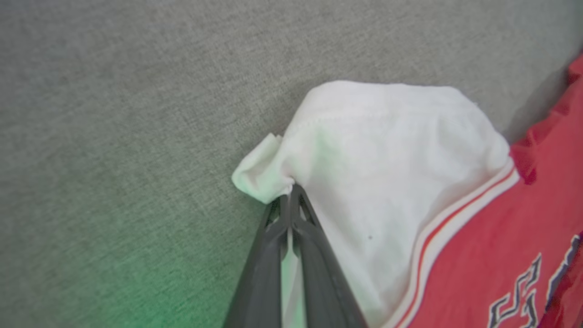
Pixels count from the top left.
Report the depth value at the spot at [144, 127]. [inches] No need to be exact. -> 4
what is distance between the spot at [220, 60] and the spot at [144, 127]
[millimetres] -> 46
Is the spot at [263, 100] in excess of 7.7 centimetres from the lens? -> yes
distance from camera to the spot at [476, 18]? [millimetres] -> 151
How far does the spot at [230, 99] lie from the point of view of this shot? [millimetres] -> 106
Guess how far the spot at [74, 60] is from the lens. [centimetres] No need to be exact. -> 9
